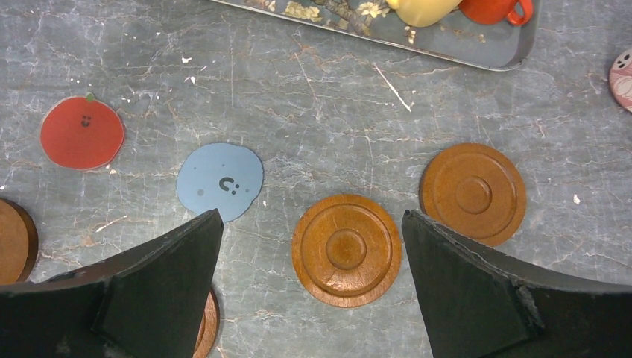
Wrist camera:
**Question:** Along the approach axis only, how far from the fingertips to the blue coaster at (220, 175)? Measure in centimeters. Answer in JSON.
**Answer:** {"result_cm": 13.3}

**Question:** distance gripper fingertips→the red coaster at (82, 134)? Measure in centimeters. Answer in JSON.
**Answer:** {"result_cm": 31.5}

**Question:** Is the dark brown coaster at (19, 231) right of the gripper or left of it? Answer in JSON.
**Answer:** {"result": "left"}

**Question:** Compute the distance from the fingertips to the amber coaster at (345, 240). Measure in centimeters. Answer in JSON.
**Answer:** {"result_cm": 18.1}

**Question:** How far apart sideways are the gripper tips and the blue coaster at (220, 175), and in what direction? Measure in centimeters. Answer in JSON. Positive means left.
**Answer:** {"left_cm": 9.6}

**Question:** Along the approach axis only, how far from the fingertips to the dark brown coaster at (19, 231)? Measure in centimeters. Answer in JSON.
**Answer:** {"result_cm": 7.6}

